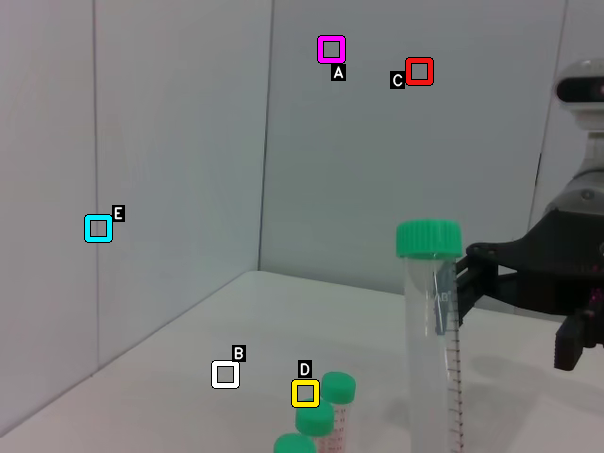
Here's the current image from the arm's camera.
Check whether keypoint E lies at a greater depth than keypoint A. no
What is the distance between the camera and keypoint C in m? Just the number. 0.792
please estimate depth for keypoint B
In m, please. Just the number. 0.574
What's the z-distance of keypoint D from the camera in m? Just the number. 0.553
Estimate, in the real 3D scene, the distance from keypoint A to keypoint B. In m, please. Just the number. 0.485
